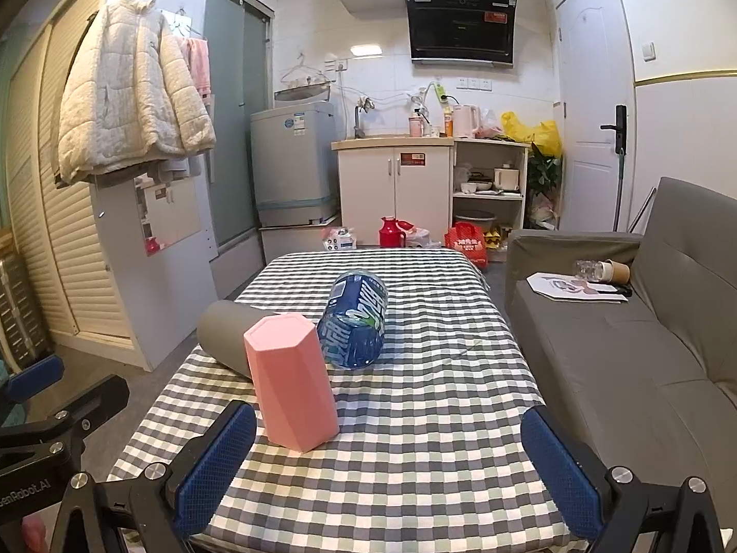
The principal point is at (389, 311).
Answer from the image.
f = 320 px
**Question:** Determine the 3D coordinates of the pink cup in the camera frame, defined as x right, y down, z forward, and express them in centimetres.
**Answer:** (-6.9, 3.2, 20.0)

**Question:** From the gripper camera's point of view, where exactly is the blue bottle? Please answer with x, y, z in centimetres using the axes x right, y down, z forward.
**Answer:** (-3.5, 1.2, 29.2)

